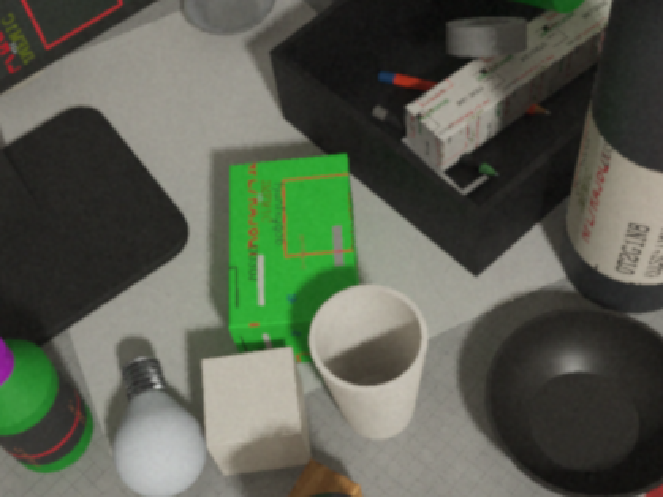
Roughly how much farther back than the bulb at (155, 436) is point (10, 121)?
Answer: Approx. 212 mm.
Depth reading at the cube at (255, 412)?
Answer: Approx. 564 mm.
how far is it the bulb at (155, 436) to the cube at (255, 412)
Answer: Approx. 60 mm.
